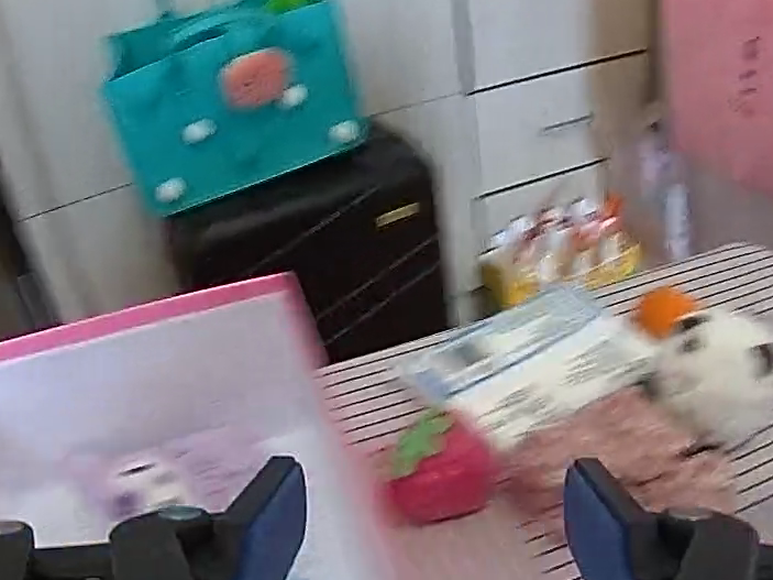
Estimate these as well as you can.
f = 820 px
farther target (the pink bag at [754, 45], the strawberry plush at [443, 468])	the pink bag
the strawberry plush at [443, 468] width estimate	5.4 centimeters
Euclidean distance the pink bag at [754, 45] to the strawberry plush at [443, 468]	78.4 centimeters
